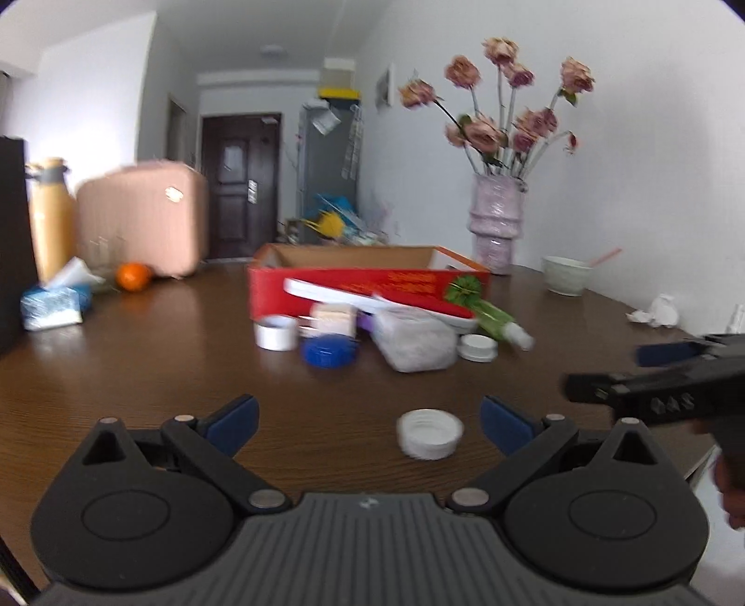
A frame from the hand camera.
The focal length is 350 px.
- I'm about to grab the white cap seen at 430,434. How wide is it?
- 4.4 cm
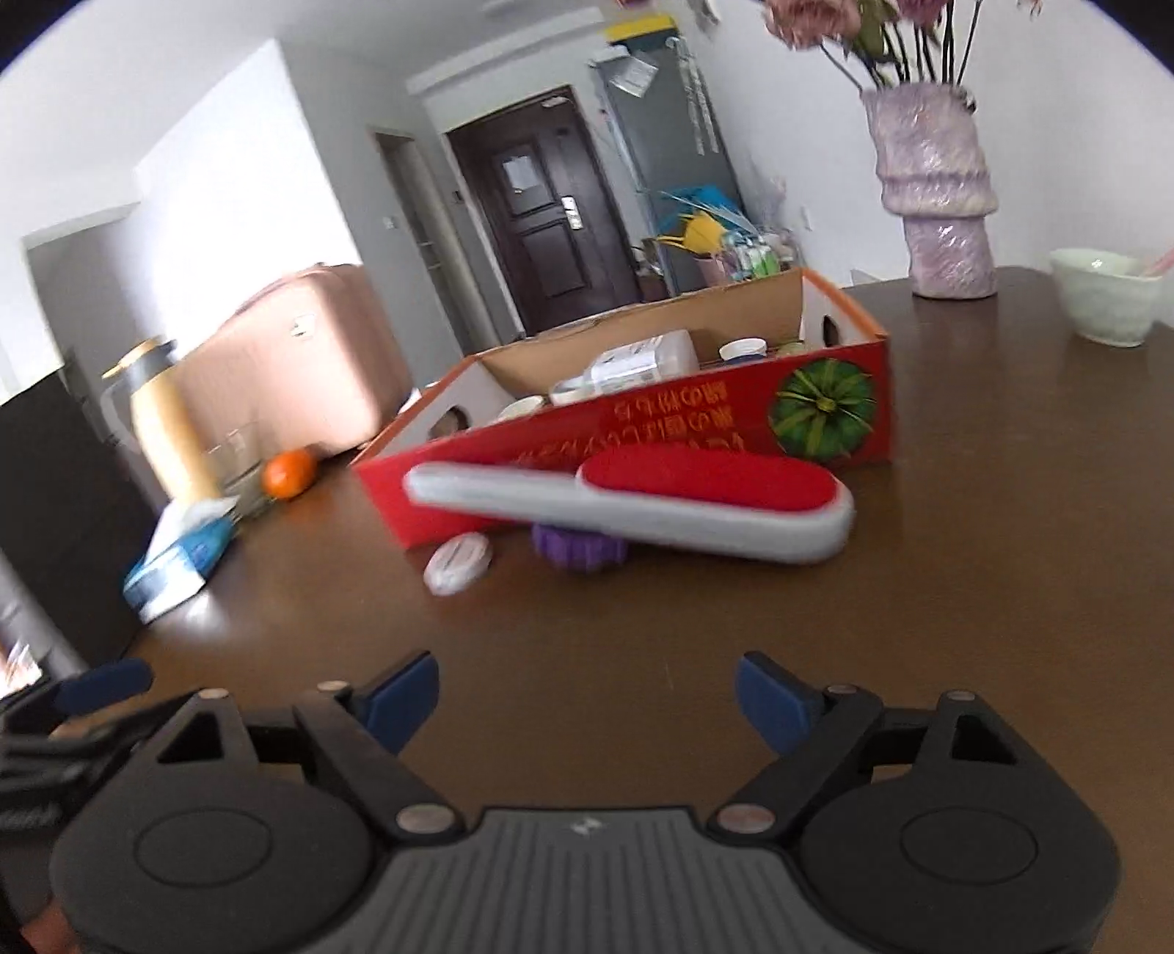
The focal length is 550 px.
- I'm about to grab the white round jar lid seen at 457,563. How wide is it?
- 4.5 cm
